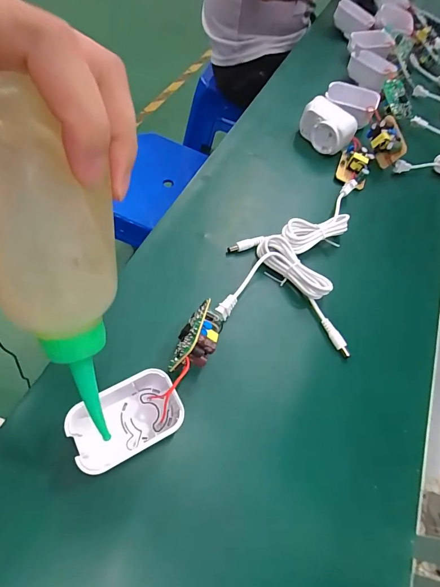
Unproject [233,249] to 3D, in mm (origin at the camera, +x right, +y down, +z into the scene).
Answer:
(14, -43, 343)

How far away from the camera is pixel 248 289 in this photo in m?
0.328

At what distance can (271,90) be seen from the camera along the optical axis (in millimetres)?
495

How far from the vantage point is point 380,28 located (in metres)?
0.631

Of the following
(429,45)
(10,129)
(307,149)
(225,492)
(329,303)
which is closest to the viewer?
(10,129)

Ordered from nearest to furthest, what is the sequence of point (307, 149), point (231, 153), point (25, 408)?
1. point (25, 408)
2. point (231, 153)
3. point (307, 149)

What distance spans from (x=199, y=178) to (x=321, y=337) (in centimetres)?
21.6

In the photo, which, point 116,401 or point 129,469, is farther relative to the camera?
point 129,469

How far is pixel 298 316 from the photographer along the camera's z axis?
32.7 cm

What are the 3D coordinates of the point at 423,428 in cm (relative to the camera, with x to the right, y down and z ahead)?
(17.1, 11.3, 29.3)

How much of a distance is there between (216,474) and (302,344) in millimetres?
138

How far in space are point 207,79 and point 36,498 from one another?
1.182 m

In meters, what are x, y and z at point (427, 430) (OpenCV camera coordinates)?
(0.175, 0.115, 0.292)

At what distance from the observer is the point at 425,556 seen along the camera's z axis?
0.235 meters

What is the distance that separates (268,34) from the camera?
939 mm

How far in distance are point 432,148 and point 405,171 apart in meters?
0.097

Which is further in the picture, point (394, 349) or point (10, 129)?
point (394, 349)

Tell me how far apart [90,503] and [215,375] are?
14.8cm

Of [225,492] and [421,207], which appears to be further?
[421,207]

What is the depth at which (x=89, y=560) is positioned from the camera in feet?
0.909

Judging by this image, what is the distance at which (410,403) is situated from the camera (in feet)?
0.995

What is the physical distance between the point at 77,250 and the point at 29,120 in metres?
0.048

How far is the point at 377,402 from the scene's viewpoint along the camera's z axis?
11.84 inches
